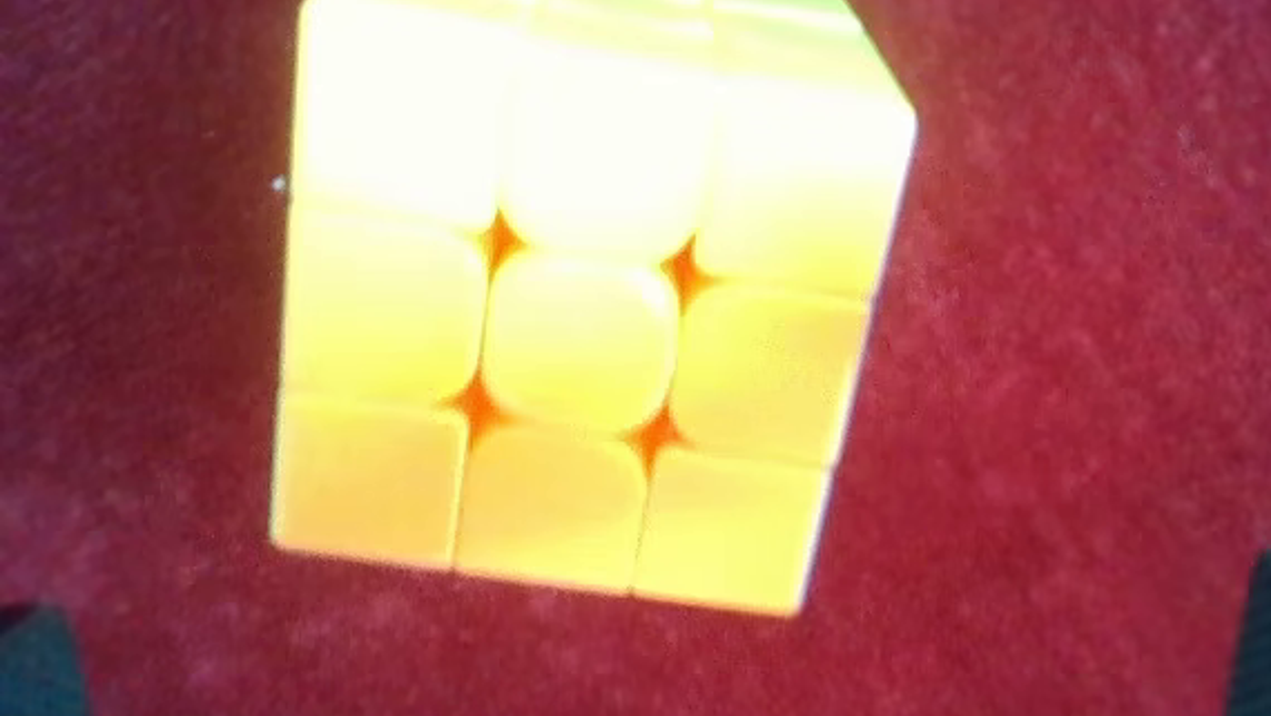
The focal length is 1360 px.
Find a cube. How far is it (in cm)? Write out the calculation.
Position in the image: (585, 264)
Opposite edges: (288, 231), (869, 309)
Span in pixels = sqrt((869 - 288)**2 + (309 - 231)**2) = 586 px
Real span ~ 5.7 cm
Depth = focal length * real span / span in pixels = 1360 * 5.7 / 586 = 13.2 cm
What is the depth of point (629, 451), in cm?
14.2
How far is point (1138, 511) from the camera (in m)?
0.211
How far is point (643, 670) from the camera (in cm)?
22.1
